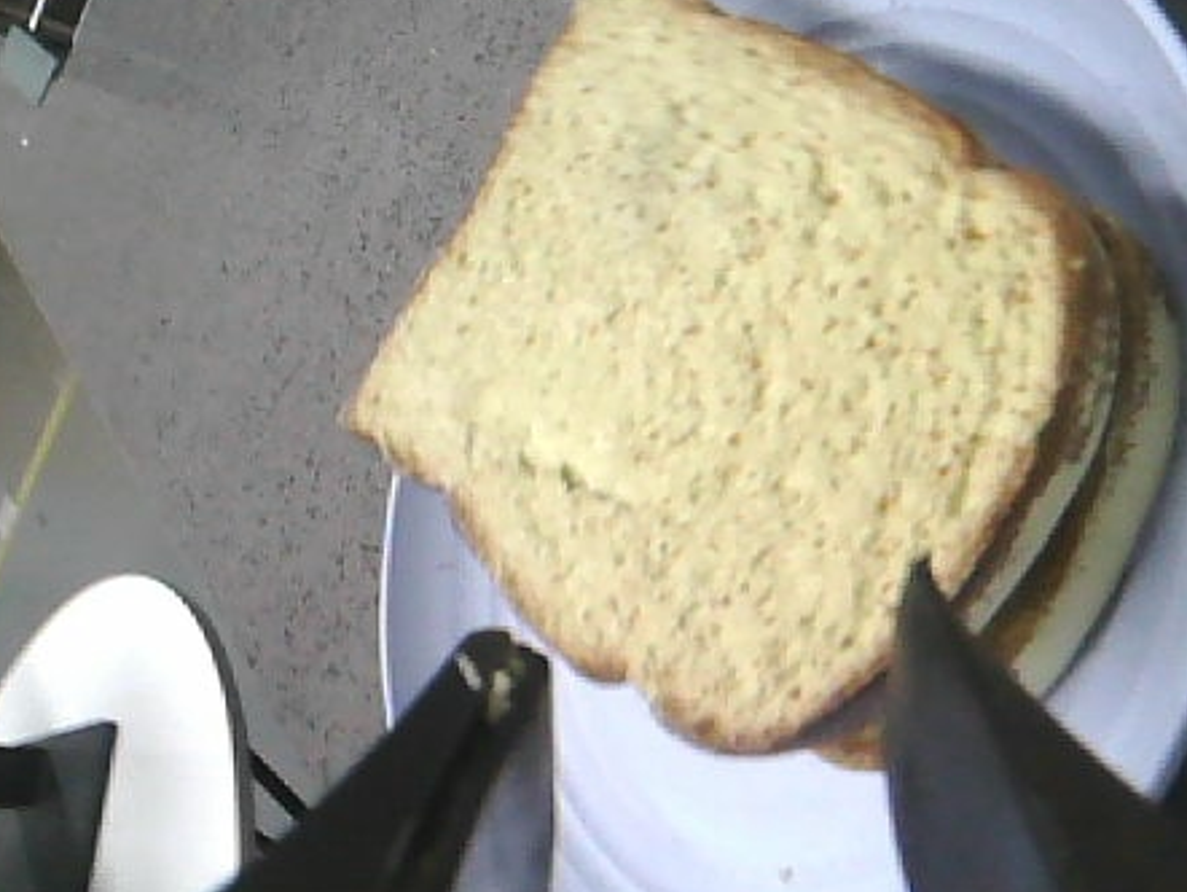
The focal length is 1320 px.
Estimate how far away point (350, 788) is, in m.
0.083
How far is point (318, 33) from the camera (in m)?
0.524
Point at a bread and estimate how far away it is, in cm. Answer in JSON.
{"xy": [742, 350], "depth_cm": 21.0}
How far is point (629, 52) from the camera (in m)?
0.247
